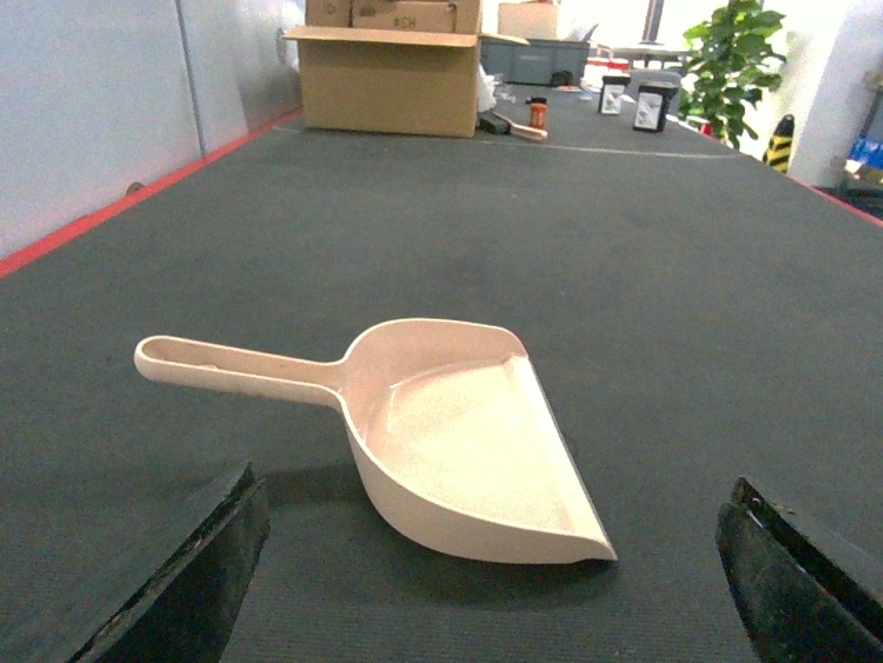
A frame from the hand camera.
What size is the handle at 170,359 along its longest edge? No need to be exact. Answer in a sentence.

Based on the photo, the length of the handle at 170,359 is estimated at 13cm.

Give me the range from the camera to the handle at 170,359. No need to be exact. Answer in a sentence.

Looking through the camera, the handle at 170,359 is about 35cm away.

